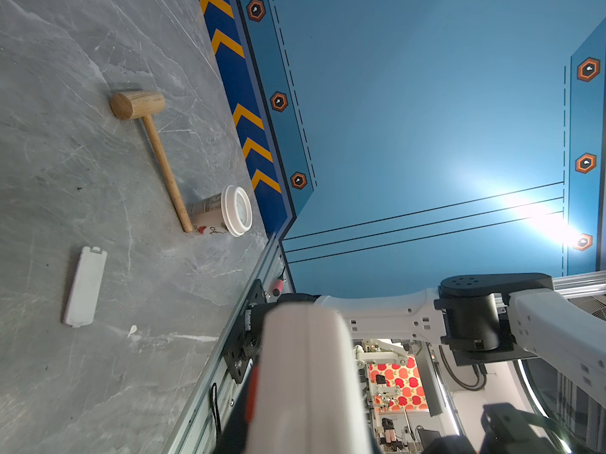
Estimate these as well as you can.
1. If I push the wooden mallet from its left side, will it move toward the centre or away from the centre of the photo?
[1] toward the centre
[2] away from the centre
1
2. Which image half, left or right, should the arm drop a lid in so it is on the other side from the wooden mallet?
[1] right
[2] left
1
